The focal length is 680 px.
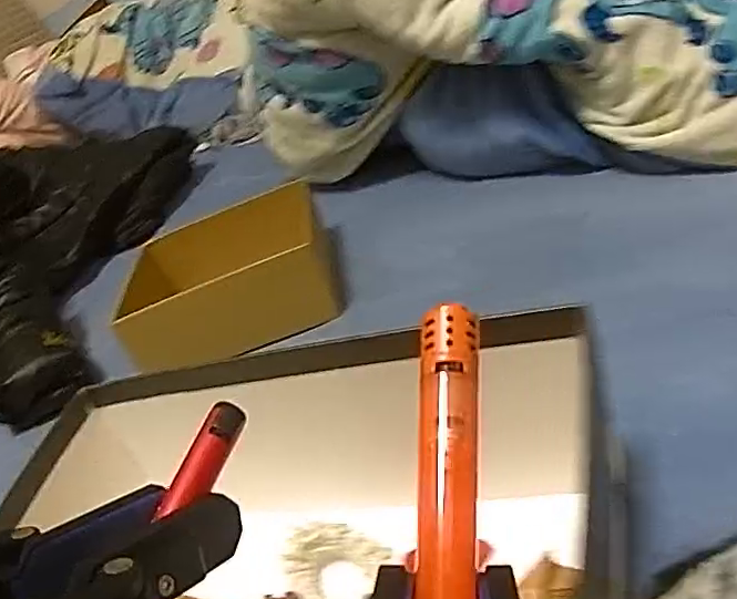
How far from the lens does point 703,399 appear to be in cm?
36.5

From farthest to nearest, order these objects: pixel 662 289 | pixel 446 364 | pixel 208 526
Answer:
1. pixel 662 289
2. pixel 208 526
3. pixel 446 364

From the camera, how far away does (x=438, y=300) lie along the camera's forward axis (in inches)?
22.42

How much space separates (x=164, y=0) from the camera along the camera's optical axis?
1399 mm

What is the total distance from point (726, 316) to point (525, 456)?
0.19 meters

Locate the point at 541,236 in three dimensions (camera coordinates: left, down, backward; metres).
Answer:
(-0.152, -0.058, -0.593)

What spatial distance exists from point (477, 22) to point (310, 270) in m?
0.27

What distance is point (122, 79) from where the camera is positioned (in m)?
1.34

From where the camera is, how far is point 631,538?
308 millimetres

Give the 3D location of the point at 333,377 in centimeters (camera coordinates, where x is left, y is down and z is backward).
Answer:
(1.8, 3.8, -33.7)

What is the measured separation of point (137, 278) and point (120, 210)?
1.256ft

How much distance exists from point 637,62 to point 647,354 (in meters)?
0.30

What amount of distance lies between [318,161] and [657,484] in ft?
2.00

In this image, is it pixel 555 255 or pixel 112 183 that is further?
pixel 112 183

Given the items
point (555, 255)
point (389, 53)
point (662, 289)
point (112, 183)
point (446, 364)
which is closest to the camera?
point (446, 364)

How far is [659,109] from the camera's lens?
1.874 feet

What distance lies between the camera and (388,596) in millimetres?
98

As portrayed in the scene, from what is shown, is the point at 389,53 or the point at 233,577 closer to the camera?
the point at 233,577

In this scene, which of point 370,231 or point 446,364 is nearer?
point 446,364

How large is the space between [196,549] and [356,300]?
1.539 feet

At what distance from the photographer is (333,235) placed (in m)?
0.77

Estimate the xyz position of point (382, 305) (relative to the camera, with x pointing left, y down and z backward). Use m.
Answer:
(-0.012, 0.005, -0.598)

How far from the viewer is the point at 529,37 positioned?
568 millimetres
